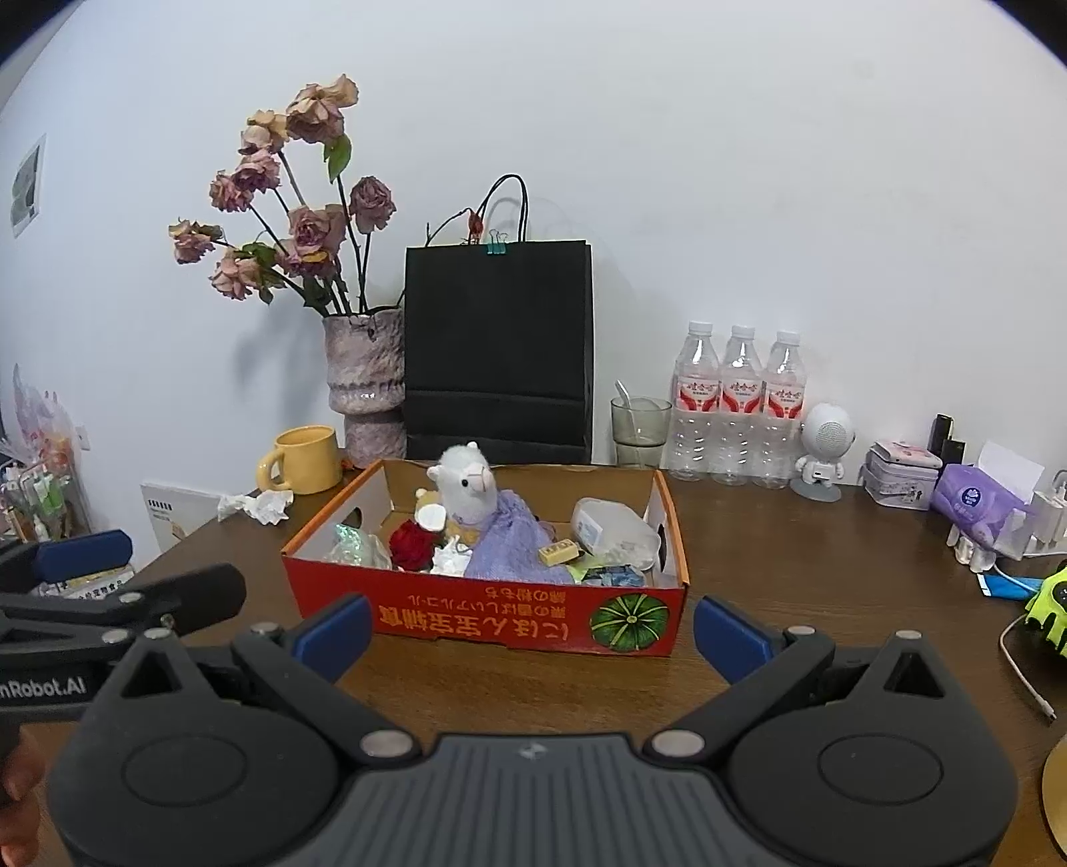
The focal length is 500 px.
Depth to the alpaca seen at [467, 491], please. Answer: approximately 17.7 in
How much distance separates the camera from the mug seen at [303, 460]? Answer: approximately 25.3 in
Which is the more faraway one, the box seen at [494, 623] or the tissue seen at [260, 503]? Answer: the tissue
